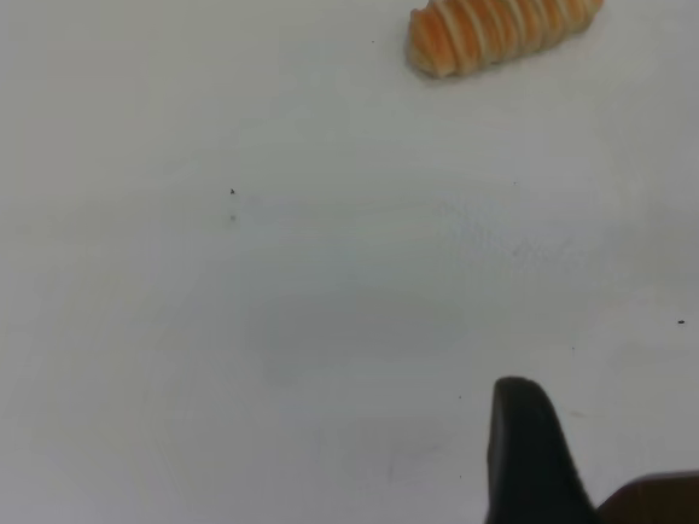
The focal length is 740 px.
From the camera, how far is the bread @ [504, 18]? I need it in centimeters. 51.4 cm
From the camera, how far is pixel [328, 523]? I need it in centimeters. 40.6 cm
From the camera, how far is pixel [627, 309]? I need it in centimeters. 45.4 cm
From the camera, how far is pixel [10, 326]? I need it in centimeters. 46.7 cm
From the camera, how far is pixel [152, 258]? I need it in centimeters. 48.4 cm
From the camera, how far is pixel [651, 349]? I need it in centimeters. 44.2 cm
